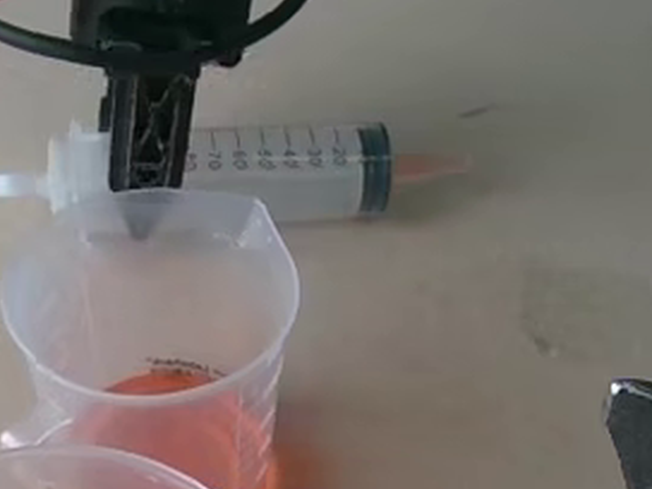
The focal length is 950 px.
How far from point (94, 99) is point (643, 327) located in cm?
23.8

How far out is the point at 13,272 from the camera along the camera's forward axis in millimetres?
238

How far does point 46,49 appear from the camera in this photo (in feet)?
0.92

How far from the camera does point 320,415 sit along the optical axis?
29.8cm

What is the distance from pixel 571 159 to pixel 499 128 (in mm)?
32

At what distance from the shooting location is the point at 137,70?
0.29 meters

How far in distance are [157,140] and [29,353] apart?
111mm

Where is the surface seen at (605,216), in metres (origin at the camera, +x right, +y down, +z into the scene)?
(0.105, -0.009, 0.381)

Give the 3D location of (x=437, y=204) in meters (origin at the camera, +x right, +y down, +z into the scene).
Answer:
(0.042, -0.014, 0.377)

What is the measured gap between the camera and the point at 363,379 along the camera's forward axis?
12.24 inches

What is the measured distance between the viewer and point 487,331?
0.33 m

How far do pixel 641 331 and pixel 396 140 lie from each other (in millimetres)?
124

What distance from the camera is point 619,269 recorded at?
360mm

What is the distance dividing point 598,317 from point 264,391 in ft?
0.48

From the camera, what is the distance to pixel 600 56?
45.5 cm

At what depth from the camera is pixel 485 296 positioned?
344 mm

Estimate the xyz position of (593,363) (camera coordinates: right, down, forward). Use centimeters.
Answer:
(8.8, 4.0, 32.6)

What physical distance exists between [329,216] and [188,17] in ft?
0.34
